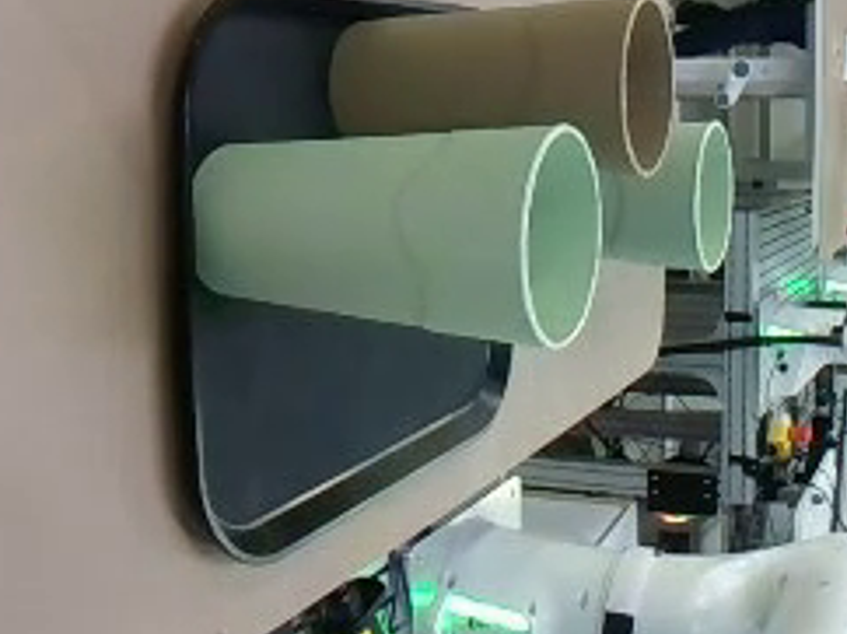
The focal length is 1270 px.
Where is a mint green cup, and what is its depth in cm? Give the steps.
Location: (670, 218)
Edges: (668, 138), (668, 264)
Size in the image = 264 - 138 = 126 px
True size ≈ 6.4 cm
Depth = focal length · true size / size in the image = 1270 · 6.4 / 126 = 64.5 cm
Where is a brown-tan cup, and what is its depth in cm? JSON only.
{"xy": [593, 61], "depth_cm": 55.2}
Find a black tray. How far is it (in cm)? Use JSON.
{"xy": [306, 411], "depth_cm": 60.2}
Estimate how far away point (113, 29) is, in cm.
45.2
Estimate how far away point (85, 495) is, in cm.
44.9
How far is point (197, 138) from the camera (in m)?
0.50
